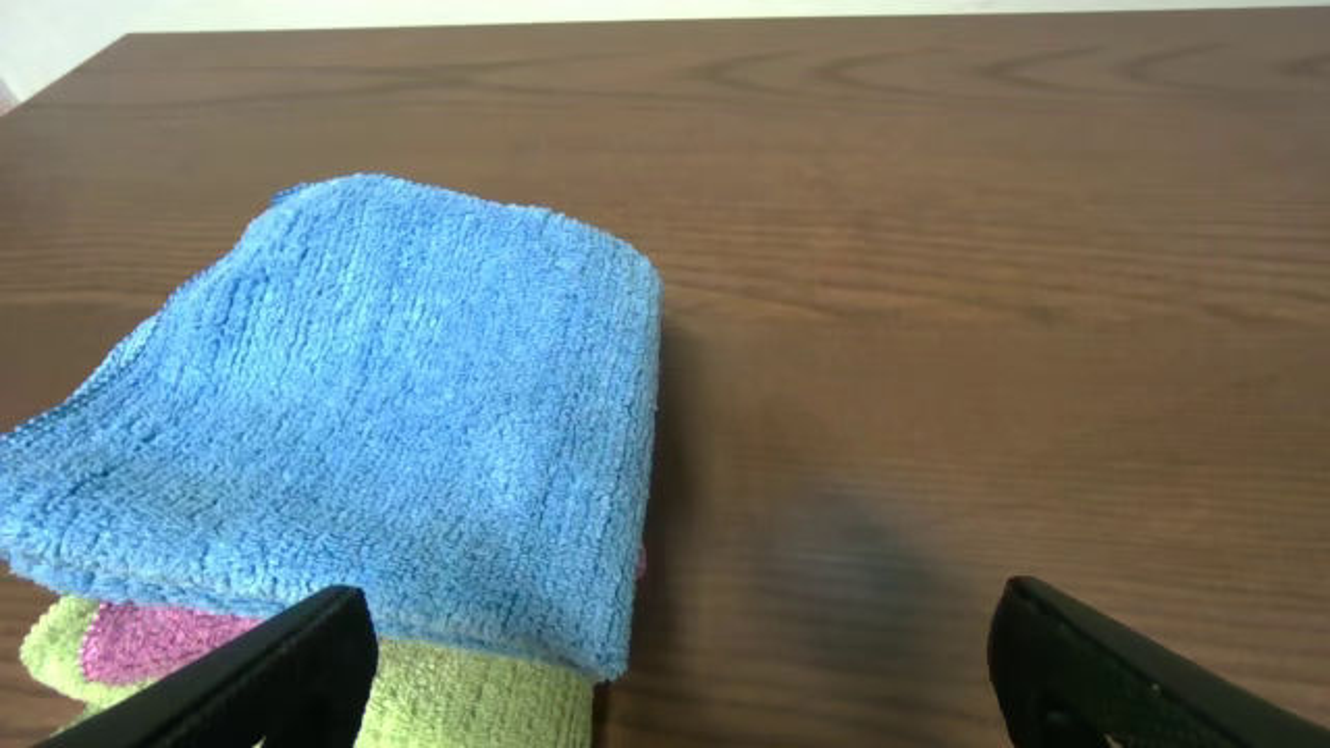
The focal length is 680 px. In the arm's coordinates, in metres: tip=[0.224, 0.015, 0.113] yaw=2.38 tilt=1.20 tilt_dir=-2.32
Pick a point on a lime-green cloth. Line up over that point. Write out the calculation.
Lime-green cloth: pixel (449, 703)
Spot straight below the gripper: below the picture
Gap right in the picture ~ -0.062 m
Gap up in the picture ~ 0.017 m
Picture right, in the arm's axes = (cos(yaw), sin(yaw)) = (cos(2.38), sin(2.38)) = (-0.724, 0.690)
Picture up, in the arm's axes = (-sin(yaw), cos(yaw)) = (-0.690, -0.724)
Move = gap right * picture right + gap up * picture up = -0.062 * (-0.724, 0.690) + 0.017 * (-0.690, -0.724) = (0.033, -0.055) m
Goal = tip + move = (0.224, 0.015) + (0.033, -0.055) = (0.257, -0.040) m
Distance to move = sqrt(0.033**2 + (-0.055)**2) = 0.064 m
Lined up before the move (within 0.02 m)? 0.064 >= 0.02, so no
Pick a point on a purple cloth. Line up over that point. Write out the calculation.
Purple cloth: pixel (144, 638)
Spot straight below the gripper: below the picture
Gap right in the picture ~ -0.130 m
Gap up in the picture ~ 0.021 m
Picture right, in the arm's axes = (cos(yaw), sin(yaw)) = (cos(2.38), sin(2.38)) = (-0.724, 0.690)
Picture up, in the arm's axes = (-sin(yaw), cos(yaw)) = (-0.690, -0.724)
Move = gap right * picture right + gap up * picture up = -0.130 * (-0.724, 0.690) + 0.021 * (-0.690, -0.724) = (0.080, -0.105) m
Goal = tip + move = (0.224, 0.015) + (0.080, -0.105) = (0.304, -0.090) m
Distance to move = sqrt(0.080**2 + (-0.105)**2) = 0.132 m
Lined up before the move (within 0.02 m)? 0.132 >= 0.02, so no
